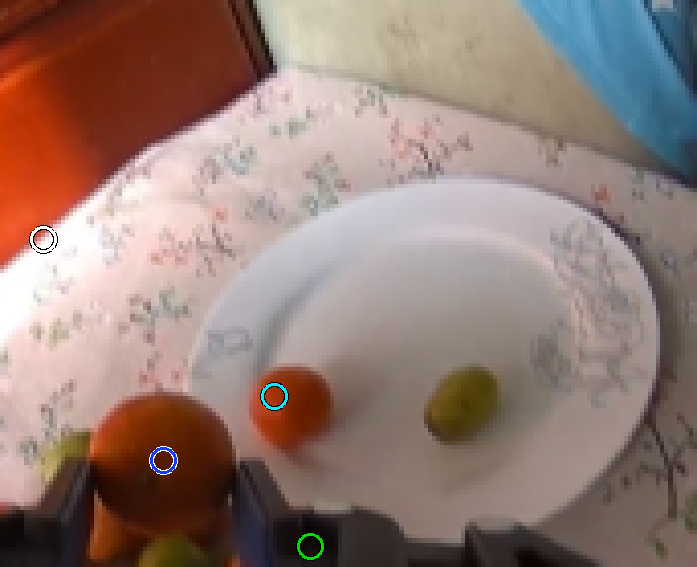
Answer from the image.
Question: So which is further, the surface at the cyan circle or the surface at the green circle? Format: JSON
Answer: {"answer": "surface at the cyan circle"}

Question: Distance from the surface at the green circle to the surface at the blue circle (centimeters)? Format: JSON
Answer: {"answer_cm": 4.5}

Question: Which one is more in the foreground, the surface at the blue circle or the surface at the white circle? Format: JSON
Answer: {"answer": "surface at the blue circle"}

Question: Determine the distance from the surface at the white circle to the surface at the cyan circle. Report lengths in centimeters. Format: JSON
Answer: {"answer_cm": 26.3}

